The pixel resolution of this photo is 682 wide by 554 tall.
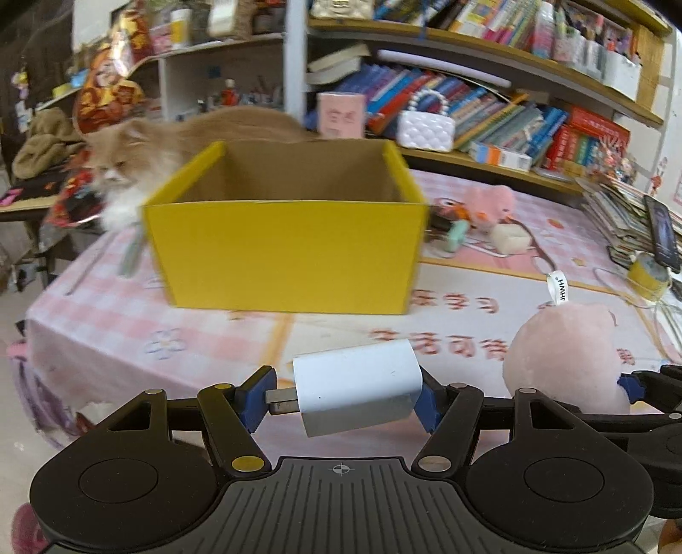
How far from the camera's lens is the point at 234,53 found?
0.768 metres

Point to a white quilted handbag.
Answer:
[426,128]

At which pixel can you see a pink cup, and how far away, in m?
[341,115], 0.512 m

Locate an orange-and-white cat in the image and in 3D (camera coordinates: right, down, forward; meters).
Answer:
(141, 158), at (-0.311, -0.208, 0.386)

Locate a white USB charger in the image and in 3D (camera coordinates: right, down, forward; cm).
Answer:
[356,386], at (0.5, 3.4, 11.2)

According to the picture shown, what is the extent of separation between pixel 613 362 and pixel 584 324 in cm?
2.9

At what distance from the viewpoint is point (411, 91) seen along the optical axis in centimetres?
61.6

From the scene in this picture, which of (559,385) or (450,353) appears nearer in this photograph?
(559,385)

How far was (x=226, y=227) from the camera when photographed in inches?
9.40

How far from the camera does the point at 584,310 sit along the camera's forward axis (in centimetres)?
15.0

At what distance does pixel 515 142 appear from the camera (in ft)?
2.091

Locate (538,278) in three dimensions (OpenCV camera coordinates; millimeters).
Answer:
(265, -21, 373)

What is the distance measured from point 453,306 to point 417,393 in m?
0.227

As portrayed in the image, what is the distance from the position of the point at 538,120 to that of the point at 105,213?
3.085ft

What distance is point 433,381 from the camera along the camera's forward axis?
0.380ft

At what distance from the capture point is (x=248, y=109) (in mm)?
496

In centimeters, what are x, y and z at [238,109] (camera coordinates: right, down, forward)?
(-19.2, -33.8, 49.1)

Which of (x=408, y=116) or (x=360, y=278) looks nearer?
(x=360, y=278)

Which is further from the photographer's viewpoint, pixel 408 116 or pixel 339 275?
pixel 408 116

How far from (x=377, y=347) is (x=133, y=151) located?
0.483 metres

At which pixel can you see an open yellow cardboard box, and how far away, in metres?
(286, 252), 0.255 metres

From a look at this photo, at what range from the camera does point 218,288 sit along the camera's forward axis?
282mm

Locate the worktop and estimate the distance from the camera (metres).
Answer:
[469,298], 0.332 metres
